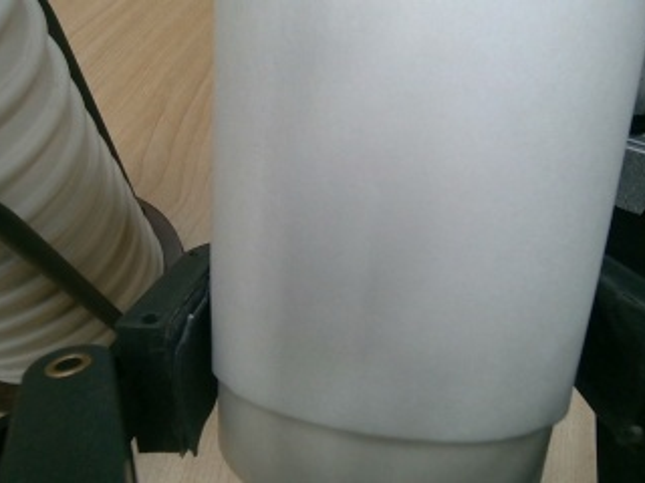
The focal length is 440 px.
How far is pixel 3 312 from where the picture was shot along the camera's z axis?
5.07 inches

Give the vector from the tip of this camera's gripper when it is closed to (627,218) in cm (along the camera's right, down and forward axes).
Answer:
(20.7, -2.4, 19.2)

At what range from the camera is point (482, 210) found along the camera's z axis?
0.052m

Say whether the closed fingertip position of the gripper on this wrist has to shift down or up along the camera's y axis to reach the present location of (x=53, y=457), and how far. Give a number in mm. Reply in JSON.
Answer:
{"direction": "down", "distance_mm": 17}

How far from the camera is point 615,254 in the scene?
28.9 cm

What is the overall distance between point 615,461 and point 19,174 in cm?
24.5

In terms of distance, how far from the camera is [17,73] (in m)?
0.097

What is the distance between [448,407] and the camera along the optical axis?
5.7cm

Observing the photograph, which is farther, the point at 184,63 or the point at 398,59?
the point at 184,63

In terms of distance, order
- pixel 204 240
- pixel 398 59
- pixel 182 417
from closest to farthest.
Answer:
1. pixel 398 59
2. pixel 182 417
3. pixel 204 240

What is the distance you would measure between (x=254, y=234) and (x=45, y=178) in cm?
8.0

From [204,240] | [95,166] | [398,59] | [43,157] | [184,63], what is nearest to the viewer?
[398,59]

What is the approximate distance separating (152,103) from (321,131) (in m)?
0.252

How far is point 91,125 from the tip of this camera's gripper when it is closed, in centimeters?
10.0

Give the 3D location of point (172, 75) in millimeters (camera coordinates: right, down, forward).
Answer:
(-97, -108, 286)

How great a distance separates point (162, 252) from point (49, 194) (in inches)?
3.68

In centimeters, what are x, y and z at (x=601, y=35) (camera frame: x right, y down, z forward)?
(3.3, -2.5, 5.0)

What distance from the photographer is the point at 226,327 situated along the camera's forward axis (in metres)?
0.068

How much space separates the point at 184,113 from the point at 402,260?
24.9 cm

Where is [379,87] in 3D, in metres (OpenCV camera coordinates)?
(0.007, -0.018, 0.049)

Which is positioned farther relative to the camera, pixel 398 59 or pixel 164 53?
pixel 164 53

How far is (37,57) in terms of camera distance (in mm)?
103

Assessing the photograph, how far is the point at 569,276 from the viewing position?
0.193 feet

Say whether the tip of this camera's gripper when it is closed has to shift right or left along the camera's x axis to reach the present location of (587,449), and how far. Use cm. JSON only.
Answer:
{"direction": "right", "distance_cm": 10.1}

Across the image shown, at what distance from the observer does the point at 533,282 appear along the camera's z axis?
5.6 cm

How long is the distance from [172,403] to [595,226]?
0.224ft

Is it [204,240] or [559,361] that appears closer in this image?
[559,361]
